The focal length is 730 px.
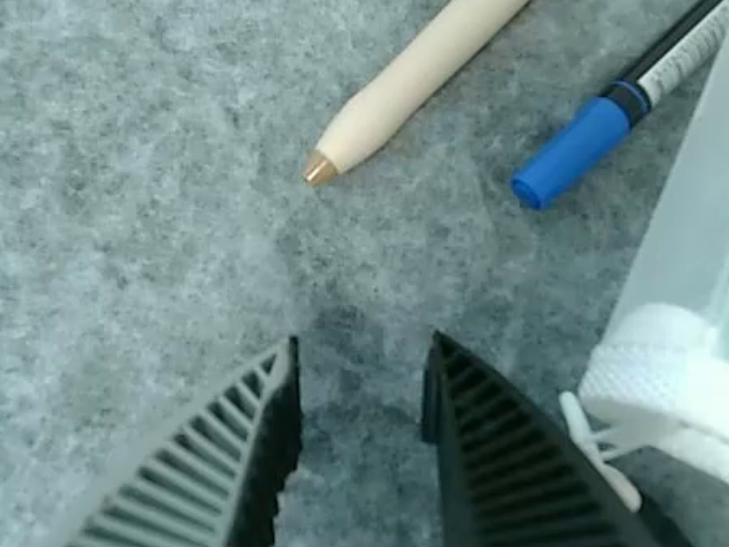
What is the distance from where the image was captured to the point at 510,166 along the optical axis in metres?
0.145

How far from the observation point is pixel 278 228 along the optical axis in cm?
14.3

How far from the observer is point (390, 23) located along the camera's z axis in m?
0.149

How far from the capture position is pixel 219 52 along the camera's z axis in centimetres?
14.8

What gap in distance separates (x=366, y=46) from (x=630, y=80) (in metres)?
0.052

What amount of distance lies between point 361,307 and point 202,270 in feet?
0.103

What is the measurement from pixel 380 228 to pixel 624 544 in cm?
7.6

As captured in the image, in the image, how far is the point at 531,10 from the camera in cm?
15.0

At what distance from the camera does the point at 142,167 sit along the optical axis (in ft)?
0.473

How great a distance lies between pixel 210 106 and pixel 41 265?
0.146 ft

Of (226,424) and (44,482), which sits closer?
(226,424)

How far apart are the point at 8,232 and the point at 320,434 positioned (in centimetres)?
7.1

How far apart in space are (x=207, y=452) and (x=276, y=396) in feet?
0.051

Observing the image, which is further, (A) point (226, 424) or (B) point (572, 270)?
(B) point (572, 270)

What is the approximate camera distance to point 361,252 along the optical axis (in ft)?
0.467

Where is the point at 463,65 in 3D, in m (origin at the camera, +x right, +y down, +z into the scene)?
(0.020, -0.042, 0.148)

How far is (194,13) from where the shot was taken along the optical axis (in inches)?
5.87

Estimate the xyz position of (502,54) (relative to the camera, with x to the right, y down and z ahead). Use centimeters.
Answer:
(2.8, -4.4, 14.9)

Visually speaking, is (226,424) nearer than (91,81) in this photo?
Yes

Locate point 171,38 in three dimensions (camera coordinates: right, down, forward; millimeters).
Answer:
(-39, -47, 148)

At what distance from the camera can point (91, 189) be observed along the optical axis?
0.143m
